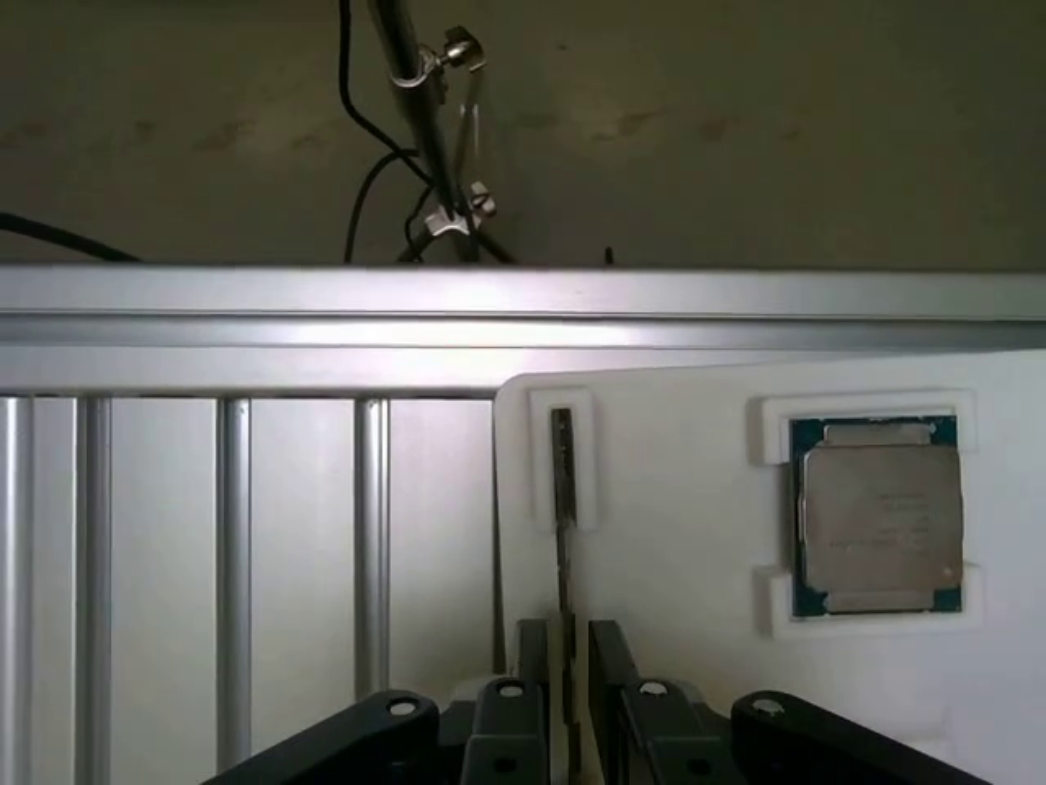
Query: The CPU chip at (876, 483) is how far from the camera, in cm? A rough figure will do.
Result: 17
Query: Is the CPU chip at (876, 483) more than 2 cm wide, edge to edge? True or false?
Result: True.
